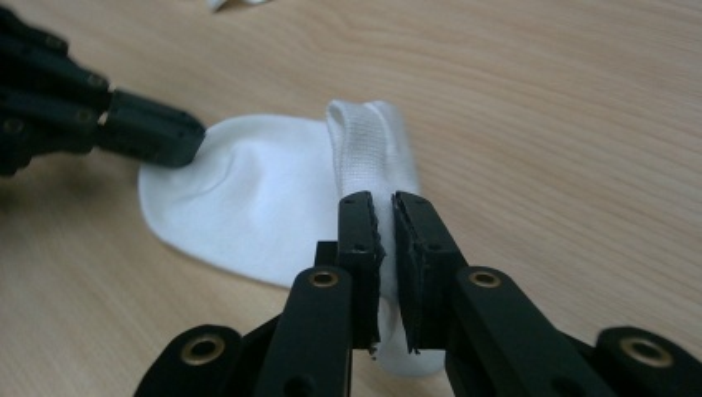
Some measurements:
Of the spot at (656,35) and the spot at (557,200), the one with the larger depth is the spot at (656,35).
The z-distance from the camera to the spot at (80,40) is 27.6 centimeters.
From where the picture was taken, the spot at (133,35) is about 26.7 centimeters away.
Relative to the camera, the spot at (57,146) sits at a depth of 14.6 centimeters.
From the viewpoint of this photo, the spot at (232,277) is 15.2 centimeters away.
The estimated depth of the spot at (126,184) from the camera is 18.9 centimeters.
